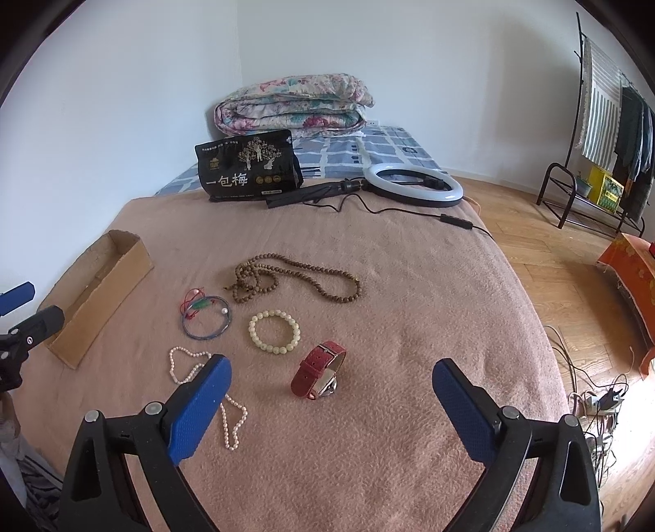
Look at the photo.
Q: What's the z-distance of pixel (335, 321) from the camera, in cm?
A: roughly 29.8 cm
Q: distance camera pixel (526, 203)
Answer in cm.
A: roughly 127.2 cm
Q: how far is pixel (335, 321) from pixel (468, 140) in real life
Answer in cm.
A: roughly 163.5 cm
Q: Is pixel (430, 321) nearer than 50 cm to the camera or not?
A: yep
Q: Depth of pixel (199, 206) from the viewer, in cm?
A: roughly 53.1 cm
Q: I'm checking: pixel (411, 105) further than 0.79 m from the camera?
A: yep
